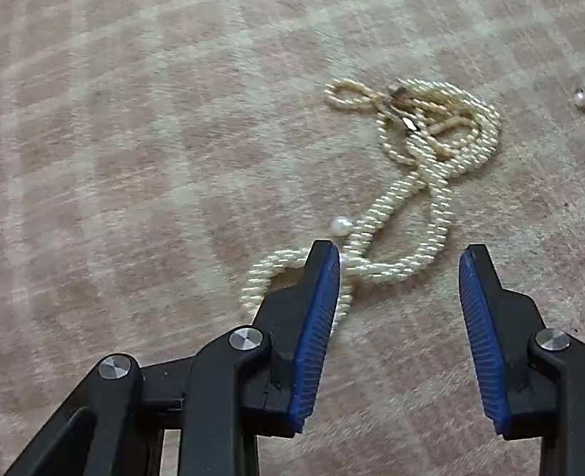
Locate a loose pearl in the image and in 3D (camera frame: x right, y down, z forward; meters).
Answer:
[580, 100], at (0.161, -0.073, 0.202)

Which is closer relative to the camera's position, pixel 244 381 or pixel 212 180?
pixel 244 381

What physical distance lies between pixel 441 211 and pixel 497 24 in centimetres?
13.0

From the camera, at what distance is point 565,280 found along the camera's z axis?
18.3cm

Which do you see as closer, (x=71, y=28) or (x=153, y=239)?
(x=153, y=239)

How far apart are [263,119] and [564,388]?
0.18 m

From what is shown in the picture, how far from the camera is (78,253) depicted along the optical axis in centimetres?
19.8

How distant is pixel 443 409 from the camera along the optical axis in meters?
0.17

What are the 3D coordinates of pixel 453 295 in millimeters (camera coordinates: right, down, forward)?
(69, 27, 187)

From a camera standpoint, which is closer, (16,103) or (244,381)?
(244,381)

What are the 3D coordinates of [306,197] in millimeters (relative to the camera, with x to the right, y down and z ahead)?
(6, -18, 202)

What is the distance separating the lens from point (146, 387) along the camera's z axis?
8.2 cm

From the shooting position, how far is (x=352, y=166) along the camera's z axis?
8.02 inches

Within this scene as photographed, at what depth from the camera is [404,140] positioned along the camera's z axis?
205mm

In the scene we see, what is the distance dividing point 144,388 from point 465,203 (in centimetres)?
16.6

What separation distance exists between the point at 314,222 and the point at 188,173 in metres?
0.06

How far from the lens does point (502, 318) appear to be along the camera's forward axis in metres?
0.08

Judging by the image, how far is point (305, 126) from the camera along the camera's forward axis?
0.21 meters

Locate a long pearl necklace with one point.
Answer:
(417, 179)
